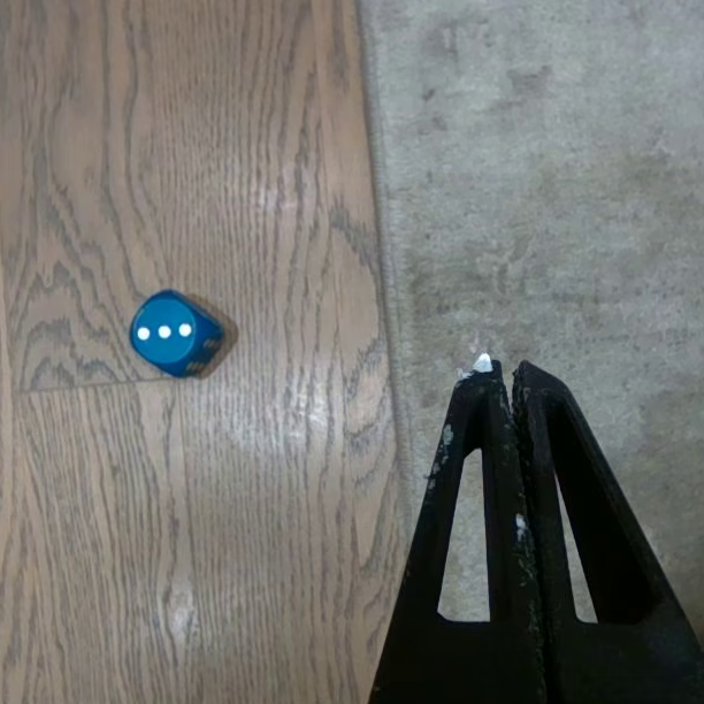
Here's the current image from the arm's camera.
Give your best guess for how wide the blue die is. Tell me briefly. Answer: Side to side, the width of the blue die is about 58 mm.
Work out how far the blue die is from the camera's viewpoint. Tell me briefly. Answer: The z-distance from the camera to the blue die is 517 mm.
